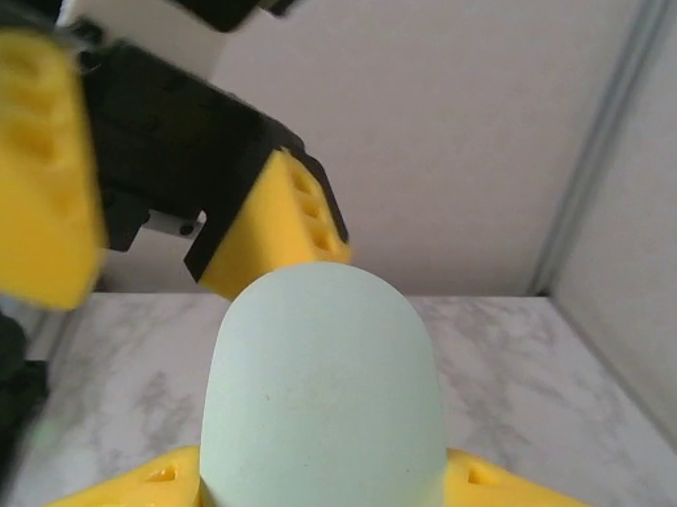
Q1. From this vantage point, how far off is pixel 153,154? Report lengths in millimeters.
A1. Pixel 153,154 sits about 173 millimeters away.

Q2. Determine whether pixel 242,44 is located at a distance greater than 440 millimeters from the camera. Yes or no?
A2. Yes

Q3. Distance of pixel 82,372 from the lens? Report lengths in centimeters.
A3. I'd estimate 58.2 centimeters.

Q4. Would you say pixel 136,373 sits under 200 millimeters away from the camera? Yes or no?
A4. No

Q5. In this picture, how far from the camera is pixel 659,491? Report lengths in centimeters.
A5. Roughly 54.7 centimeters from the viewpoint.

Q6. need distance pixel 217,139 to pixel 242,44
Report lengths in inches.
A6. About 19.8 inches.

